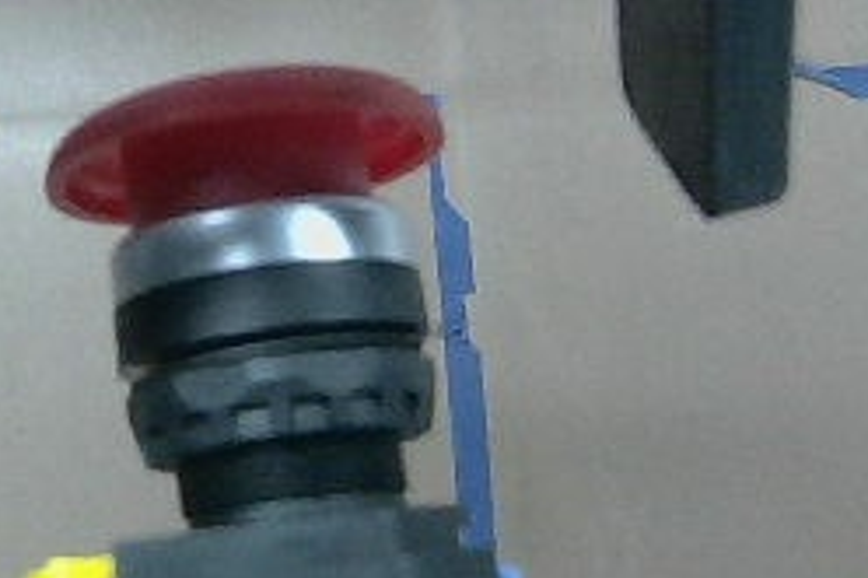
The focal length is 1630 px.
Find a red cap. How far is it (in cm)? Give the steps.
Location: (278, 131)
Opposite edges: (51, 169), (431, 112)
Size in pixels = sqrt((431 - 51)**2 + (169 - 112)**2) = 384 px
Actual size ~ 3.9 cm
Depth = focal length * actual size / size in pixels = 1630 * 3.9 / 384 = 16.6 cm
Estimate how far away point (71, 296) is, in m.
0.475
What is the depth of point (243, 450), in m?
0.153
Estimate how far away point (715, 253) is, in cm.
46.2
